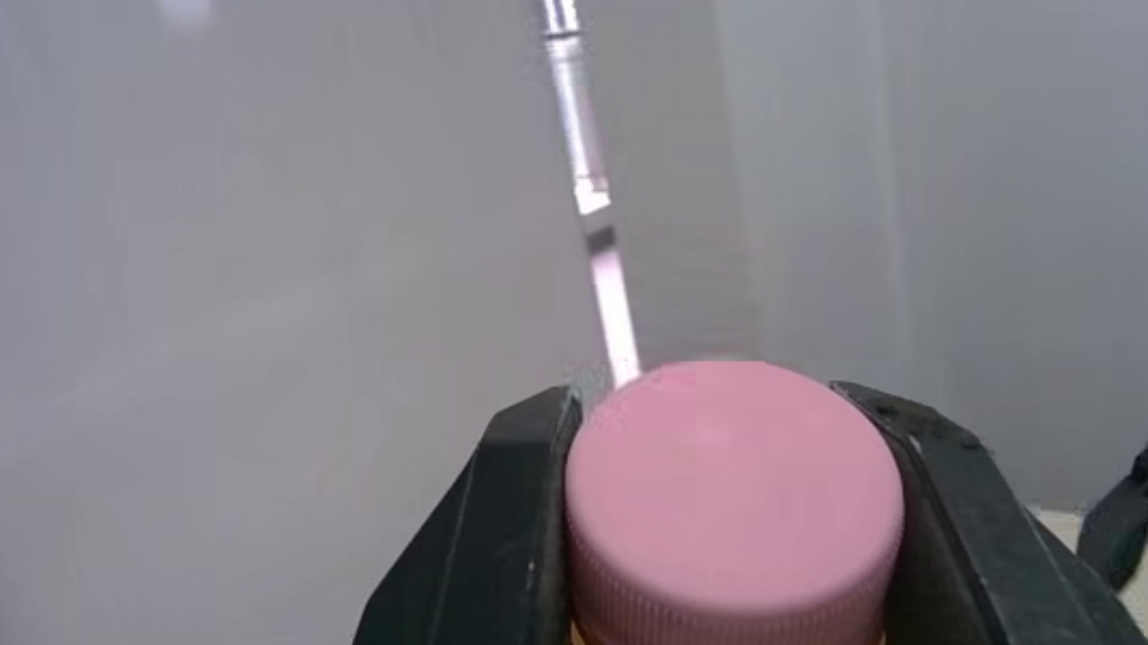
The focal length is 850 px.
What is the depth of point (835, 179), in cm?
91.2
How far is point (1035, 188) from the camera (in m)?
0.848
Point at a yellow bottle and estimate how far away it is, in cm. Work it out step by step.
Pixel: (736, 510)
Opposite edges: (574, 604), (881, 601)
Size in the image = sqrt((881 - 574)^2 + (604 - 601)^2) = 307 px
Real size: about 2.7 cm
Depth = focal length * real size / size in the image = 850 * 2.7 / 307 = 7.5 cm
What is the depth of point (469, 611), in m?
0.062
